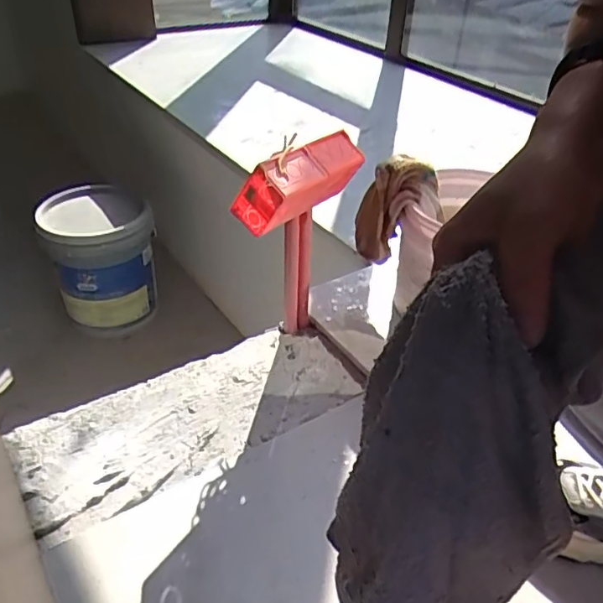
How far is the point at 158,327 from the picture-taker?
1.809 m

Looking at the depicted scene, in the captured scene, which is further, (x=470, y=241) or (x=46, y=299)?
(x=46, y=299)

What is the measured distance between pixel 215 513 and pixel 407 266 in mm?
450

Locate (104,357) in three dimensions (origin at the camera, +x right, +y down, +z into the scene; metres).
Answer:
(-0.610, 0.174, 1.755)

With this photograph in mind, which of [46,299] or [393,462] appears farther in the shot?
[46,299]

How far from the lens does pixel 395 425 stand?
27.4 cm

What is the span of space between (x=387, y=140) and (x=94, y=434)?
3.739 feet

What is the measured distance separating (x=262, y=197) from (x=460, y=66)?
1.514 metres

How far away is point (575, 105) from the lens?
0.322 m

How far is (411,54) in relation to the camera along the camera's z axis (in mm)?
1897

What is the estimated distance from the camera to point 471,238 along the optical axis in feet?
0.942

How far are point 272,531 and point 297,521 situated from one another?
30 mm

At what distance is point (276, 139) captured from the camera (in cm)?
152.7

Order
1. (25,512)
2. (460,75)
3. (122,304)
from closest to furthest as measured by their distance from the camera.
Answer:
(25,512) < (122,304) < (460,75)

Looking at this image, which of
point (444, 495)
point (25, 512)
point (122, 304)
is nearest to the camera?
point (444, 495)

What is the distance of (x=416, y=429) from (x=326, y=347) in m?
0.583

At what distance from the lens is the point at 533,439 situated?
0.838 ft

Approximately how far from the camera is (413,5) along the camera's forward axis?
1.965 meters

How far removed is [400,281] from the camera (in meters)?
0.920

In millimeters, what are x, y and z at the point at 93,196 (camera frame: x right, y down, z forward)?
(-624, -315, 1701)

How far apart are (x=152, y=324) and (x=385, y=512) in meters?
1.592

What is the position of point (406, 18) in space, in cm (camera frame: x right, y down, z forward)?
(36.0, -97.4, 194.8)

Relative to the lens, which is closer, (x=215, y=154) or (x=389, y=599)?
(x=389, y=599)
